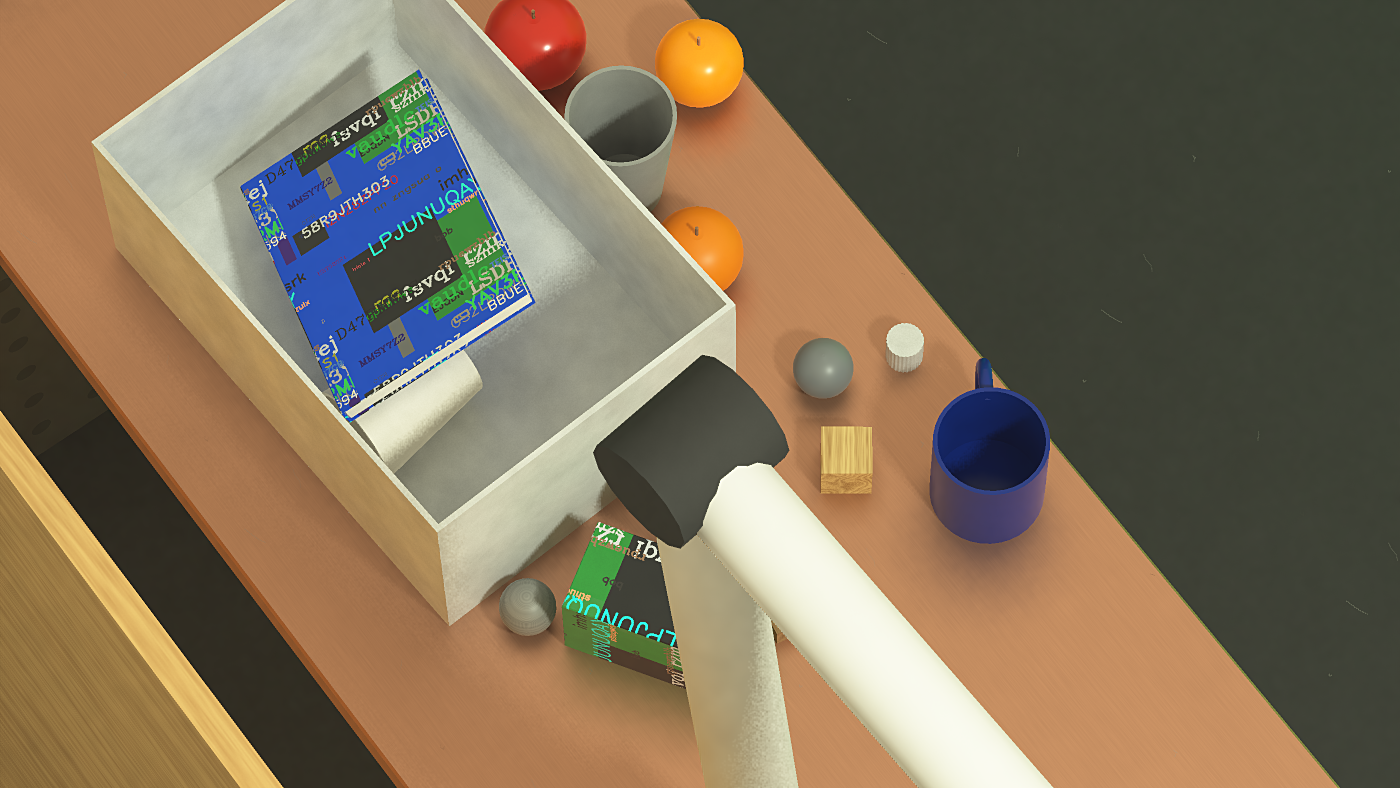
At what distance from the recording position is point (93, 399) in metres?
5.102

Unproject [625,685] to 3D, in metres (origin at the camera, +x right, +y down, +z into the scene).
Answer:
(-0.051, 0.201, 4.060)

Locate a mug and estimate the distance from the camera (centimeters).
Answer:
[989, 462], 412.1 centimeters

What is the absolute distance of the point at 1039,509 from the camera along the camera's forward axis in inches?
161.47

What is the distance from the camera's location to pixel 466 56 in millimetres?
4133

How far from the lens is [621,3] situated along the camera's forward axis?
427.5 cm

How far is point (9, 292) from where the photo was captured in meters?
4.832

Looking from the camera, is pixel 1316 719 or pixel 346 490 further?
pixel 1316 719

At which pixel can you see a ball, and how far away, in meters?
(527, 606), 4.043 meters

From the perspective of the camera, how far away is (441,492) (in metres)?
4.117

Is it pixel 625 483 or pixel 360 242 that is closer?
pixel 625 483

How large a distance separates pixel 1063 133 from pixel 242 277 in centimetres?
124.7

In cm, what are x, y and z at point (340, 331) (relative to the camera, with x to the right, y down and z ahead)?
(-24.9, -4.3, 407.7)

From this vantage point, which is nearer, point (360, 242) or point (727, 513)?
point (727, 513)

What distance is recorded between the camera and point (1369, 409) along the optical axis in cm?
512.8

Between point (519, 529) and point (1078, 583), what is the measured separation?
393 mm

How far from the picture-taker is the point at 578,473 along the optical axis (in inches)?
158.52

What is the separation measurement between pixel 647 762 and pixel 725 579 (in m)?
0.651

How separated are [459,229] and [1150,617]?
21.64 inches
